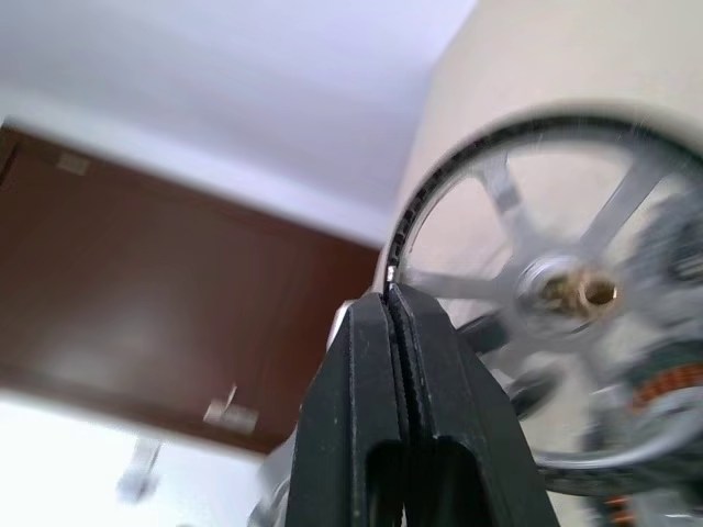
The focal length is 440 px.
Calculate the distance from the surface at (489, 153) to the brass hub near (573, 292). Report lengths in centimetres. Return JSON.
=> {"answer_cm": 3.7}
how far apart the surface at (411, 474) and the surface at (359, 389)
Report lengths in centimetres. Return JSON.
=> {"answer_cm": 1.4}
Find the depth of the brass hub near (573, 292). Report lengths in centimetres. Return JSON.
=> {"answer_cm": 9.7}
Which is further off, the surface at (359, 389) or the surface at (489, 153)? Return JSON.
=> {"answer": "surface at (489, 153)"}
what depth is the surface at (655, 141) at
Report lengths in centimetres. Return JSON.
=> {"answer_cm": 8.8}
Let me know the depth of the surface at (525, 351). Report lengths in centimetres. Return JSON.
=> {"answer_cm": 9.6}
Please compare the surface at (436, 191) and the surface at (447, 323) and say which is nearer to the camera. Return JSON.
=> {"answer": "surface at (447, 323)"}
